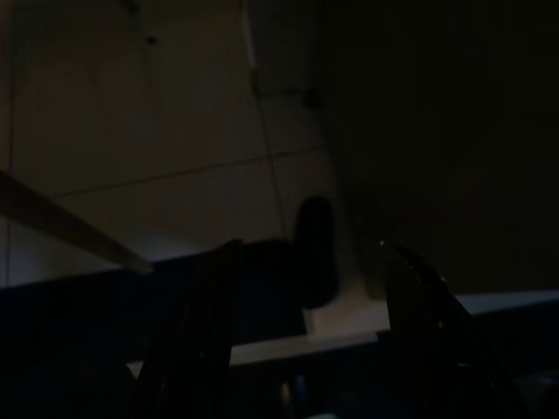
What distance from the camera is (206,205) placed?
2.409 feet

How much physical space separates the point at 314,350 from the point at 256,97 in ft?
1.79

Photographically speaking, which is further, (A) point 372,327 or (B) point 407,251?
(A) point 372,327

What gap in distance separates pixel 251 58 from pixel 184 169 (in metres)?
0.27

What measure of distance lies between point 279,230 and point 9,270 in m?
0.56

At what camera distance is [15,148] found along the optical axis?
2.626ft

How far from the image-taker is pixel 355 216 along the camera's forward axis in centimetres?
66.9

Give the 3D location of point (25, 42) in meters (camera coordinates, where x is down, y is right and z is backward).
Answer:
(-0.411, -0.641, -0.882)

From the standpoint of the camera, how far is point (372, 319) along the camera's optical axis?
66.8cm

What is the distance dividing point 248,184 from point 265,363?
13.80 inches

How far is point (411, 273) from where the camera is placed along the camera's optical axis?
3.56 inches

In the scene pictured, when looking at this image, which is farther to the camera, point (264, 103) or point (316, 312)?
point (264, 103)

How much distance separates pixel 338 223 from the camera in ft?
2.35

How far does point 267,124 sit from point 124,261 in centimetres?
40.3

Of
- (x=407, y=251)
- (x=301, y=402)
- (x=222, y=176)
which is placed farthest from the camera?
(x=222, y=176)

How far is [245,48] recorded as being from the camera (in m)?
0.83

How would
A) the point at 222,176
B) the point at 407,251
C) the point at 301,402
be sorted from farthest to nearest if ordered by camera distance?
the point at 222,176 > the point at 301,402 > the point at 407,251

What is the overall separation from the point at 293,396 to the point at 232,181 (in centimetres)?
43.0

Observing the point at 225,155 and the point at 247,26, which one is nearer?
the point at 247,26

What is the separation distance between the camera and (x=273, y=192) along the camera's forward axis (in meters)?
0.74

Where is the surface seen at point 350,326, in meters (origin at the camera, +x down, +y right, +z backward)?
(0.225, 0.128, -0.666)

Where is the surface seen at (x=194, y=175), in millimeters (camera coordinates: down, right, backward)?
(-66, -187, -753)

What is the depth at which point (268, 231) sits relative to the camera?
0.72 metres
